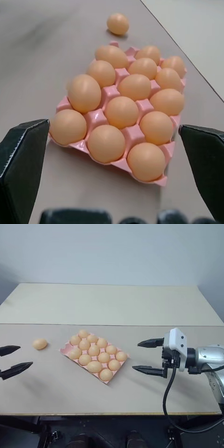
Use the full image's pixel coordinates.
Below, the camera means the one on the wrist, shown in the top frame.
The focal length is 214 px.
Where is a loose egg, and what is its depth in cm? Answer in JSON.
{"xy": [118, 23], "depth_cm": 42.1}
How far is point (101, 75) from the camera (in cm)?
27.2
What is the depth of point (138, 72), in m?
0.302
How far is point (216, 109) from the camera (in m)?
0.339
